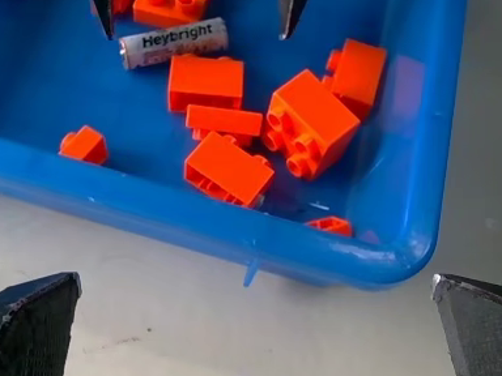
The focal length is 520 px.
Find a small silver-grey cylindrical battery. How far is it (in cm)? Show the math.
Position in the image: (141, 50)
Edge pixels: (121, 54), (227, 32)
Size in pixels = sqrt((227 - 121)^2 + (54 - 32)^2) = 108 px
Real size ≈ 4.7 cm
Depth = focal length * real size / size in pixels = 520 * 4.7 / 108 = 22.6 cm
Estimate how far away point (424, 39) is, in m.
0.179
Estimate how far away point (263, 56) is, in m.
0.234
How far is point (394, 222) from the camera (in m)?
0.154
